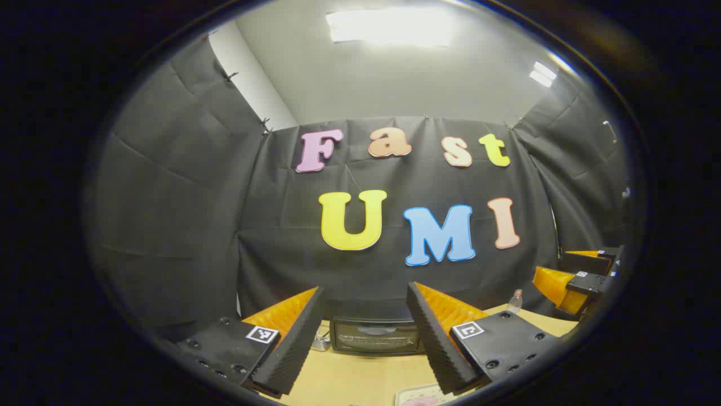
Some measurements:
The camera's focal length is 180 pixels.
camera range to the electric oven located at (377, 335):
43 centimetres
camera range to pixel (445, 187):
89 centimetres
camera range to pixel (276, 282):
80 centimetres
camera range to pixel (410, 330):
41 centimetres
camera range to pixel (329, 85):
186 centimetres
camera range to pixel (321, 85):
185 centimetres
